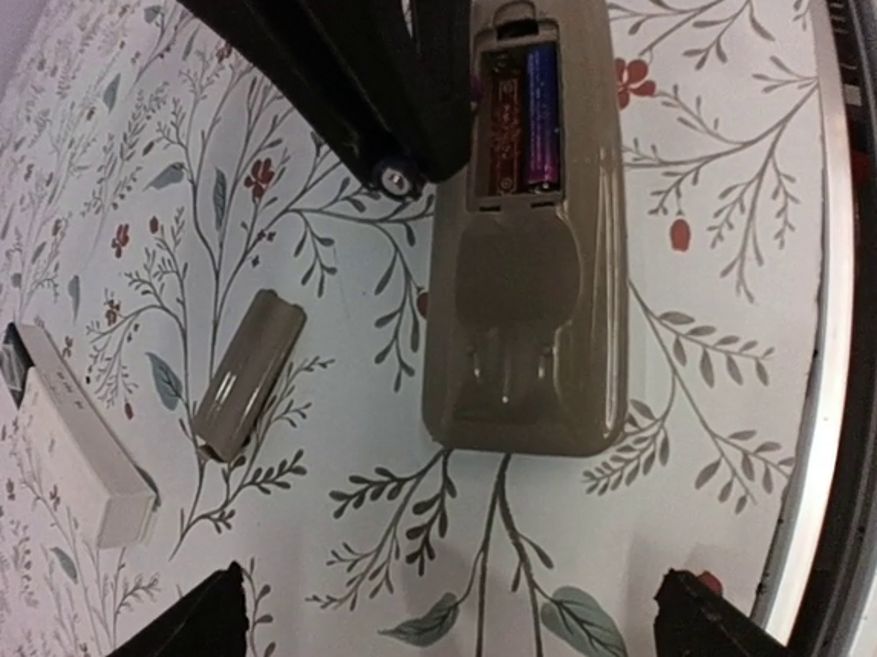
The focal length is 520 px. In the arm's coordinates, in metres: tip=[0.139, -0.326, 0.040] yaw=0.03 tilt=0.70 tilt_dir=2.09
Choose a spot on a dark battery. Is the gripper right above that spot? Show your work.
Dark battery: at (541, 57)
Spot straight below the gripper: (505, 560)
Error right in the picture ≈ 0.020 m
Error up in the picture ≈ 0.127 m
Picture right, in the arm's axes = (cos(yaw), sin(yaw)) = (cos(0.03), sin(0.03)) = (1.000, 0.030)
Picture up, in the arm's axes = (-sin(yaw), cos(yaw)) = (-0.030, 1.000)
Move = error right * picture right + error up * picture up = 0.020 * (1.000, 0.030) + 0.127 * (-0.030, 1.000) = (0.016, 0.128) m
Goal = tip + move = (0.139, -0.326) + (0.016, 0.128) = (0.155, -0.198) m
Distance to move = sqrt(0.016^2 + 0.128^2) = 0.129 m
Lined up (within 0.02 m)? 0.129 >= 0.02, so no
